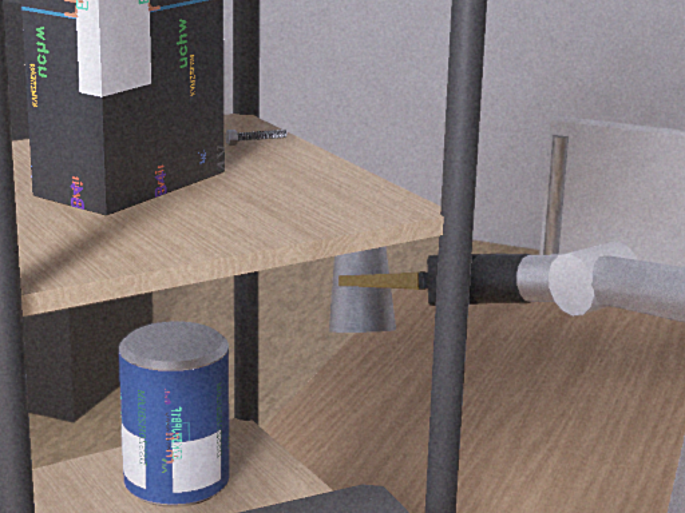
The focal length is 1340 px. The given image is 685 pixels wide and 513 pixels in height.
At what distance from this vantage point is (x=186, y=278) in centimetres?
68.0

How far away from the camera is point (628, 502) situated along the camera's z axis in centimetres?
143.1

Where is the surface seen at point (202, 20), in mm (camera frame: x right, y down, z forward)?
(-81, -136, 775)

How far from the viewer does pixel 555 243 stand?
2368 mm

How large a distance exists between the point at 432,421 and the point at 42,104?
29.2 cm

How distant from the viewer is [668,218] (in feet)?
7.51

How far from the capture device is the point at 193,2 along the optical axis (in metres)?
0.76

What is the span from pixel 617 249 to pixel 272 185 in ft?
1.66

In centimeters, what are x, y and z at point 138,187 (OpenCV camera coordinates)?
(-11.5, -3.9, 76.0)

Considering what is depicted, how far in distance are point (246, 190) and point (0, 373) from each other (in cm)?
21.3

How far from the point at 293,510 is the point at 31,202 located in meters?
0.27

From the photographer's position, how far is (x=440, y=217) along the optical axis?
0.76 m

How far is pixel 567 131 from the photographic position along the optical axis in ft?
7.56

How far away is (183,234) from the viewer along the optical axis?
0.72 meters

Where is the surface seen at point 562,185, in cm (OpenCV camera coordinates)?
(38.2, -12.4, 233.2)

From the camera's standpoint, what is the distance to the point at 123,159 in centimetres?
74.4
